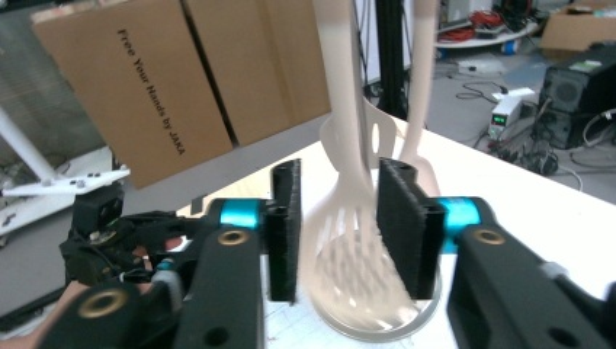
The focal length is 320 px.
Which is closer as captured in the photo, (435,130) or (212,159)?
(435,130)

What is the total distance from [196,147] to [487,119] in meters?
1.813

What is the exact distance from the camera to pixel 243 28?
1.824m

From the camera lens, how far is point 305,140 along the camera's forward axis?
2.125 metres

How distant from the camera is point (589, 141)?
4.891 ft

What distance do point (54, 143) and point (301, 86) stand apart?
1.767 metres

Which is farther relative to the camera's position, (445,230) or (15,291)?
(15,291)

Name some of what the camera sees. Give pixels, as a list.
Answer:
- blurred spoon (359, 268)

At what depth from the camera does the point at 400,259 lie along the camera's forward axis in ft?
0.296

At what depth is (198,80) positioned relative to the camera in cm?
188.0

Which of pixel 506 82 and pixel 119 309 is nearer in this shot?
pixel 119 309

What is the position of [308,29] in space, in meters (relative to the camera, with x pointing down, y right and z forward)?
(-0.897, 0.003, 1.965)

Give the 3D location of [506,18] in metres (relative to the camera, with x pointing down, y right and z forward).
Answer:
(-1.333, 1.699, 2.686)

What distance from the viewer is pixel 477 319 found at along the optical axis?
64mm

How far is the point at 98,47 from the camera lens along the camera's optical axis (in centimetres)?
156.6

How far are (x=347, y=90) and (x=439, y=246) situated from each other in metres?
0.050

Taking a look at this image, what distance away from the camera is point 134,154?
1881 millimetres

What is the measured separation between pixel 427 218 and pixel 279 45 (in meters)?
2.048
